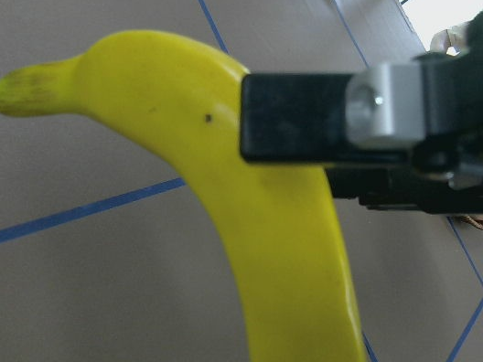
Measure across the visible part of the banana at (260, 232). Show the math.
Actual size ≈ 12.2 cm
Edge pixels: (86, 52), (360, 336)
Size in pixels = √((360 - 86)² + (336 - 52)²) = 395 px
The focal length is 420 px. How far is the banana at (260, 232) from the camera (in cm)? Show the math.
Distance = focal length × actual size / size in pixels = 420 × 12.2 / 395 = 13.0 cm
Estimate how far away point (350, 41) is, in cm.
90.0
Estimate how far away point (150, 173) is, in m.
0.444
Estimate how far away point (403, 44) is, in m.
1.106
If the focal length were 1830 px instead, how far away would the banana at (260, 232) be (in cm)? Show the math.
Distance = focal length × actual size / size in pixels = 1830 × 12.2 / 395 = 56.5 cm
